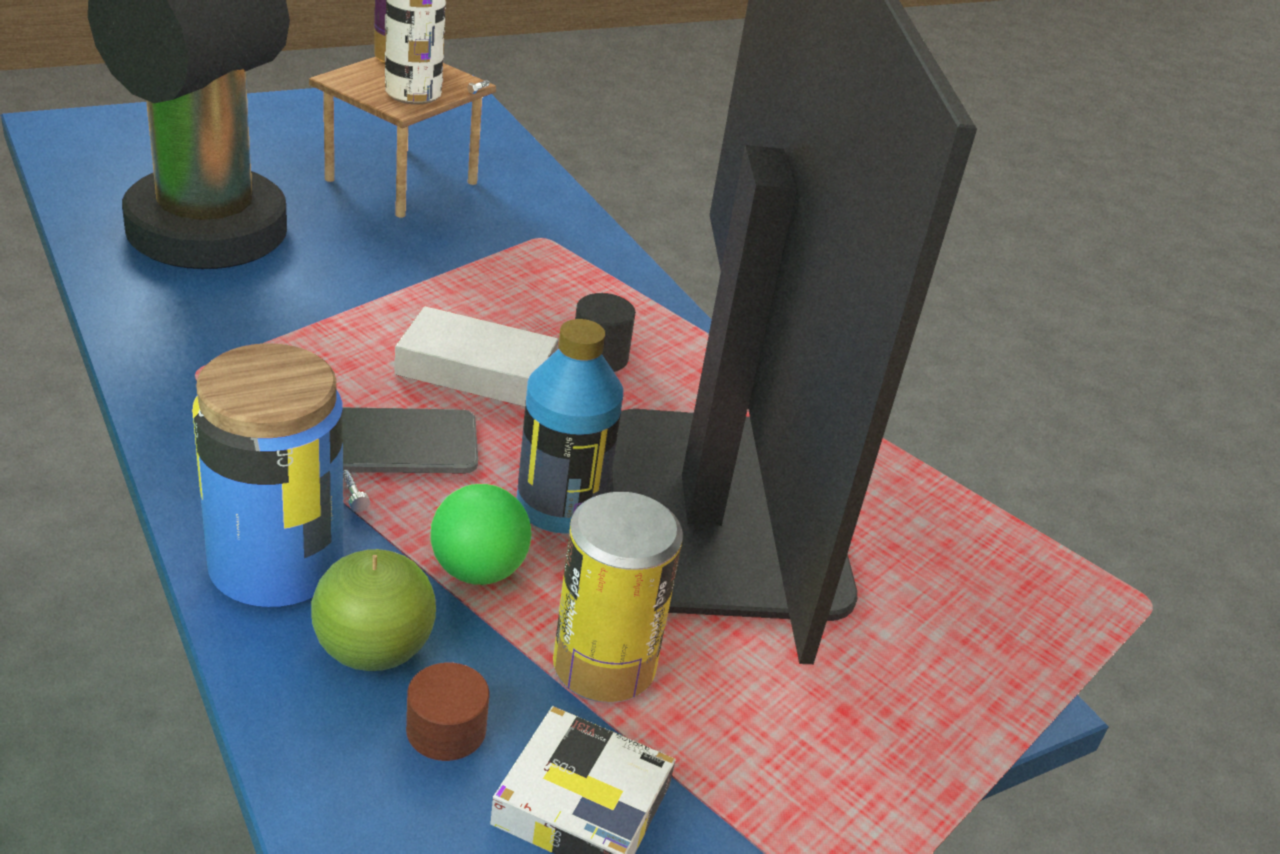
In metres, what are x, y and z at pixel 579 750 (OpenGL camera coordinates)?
(-0.035, -0.185, -0.747)

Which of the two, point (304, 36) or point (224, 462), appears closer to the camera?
point (224, 462)

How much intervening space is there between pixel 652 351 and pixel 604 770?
47.1cm

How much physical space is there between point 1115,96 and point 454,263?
328.0 cm

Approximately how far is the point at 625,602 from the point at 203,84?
23.71 inches

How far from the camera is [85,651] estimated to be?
175.0cm

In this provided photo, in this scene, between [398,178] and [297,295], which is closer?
[297,295]

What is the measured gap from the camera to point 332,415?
30.92 inches

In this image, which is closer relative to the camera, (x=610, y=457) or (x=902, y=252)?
(x=902, y=252)

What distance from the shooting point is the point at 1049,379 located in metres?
2.611

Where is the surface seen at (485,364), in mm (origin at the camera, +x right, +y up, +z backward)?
(-122, 49, -1033)

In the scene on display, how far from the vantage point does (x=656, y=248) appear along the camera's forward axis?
2829 mm

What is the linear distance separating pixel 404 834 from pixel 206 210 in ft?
2.099

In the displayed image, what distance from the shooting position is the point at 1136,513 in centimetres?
229.6

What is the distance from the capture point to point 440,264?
120.3cm

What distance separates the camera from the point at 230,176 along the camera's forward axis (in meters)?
1.134

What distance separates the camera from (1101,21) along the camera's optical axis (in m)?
4.507

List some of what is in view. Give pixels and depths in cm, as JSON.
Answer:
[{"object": "bolt", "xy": [357, 497], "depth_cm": 91.0}, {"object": "jar", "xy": [270, 472], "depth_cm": 76.6}]
